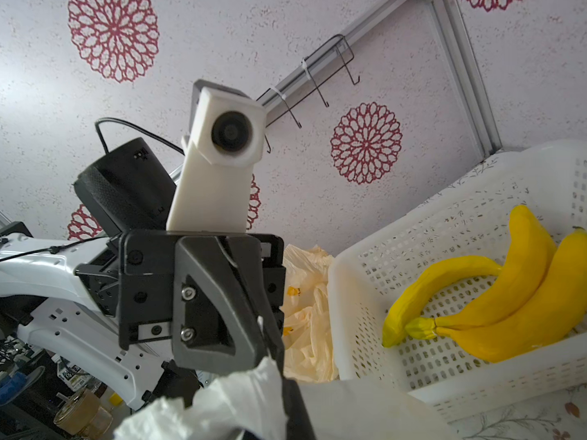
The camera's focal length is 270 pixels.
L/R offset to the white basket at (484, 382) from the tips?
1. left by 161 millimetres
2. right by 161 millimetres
2
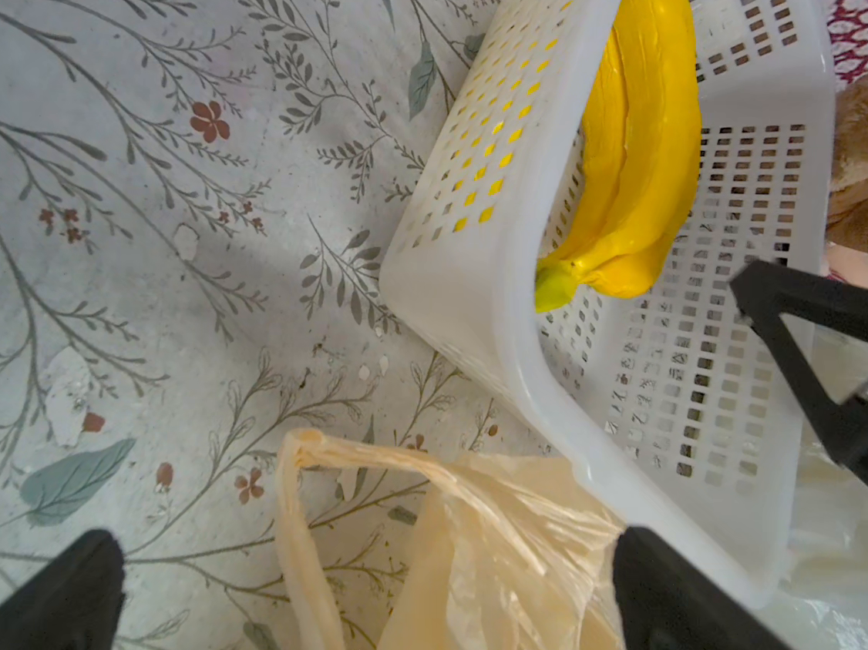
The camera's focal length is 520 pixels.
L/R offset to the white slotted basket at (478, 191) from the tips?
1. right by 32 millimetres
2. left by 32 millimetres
1
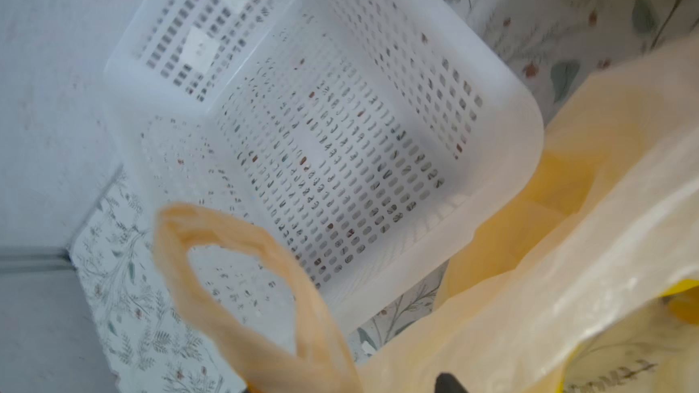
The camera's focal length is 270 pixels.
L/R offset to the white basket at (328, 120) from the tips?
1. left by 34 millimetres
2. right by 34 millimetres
1
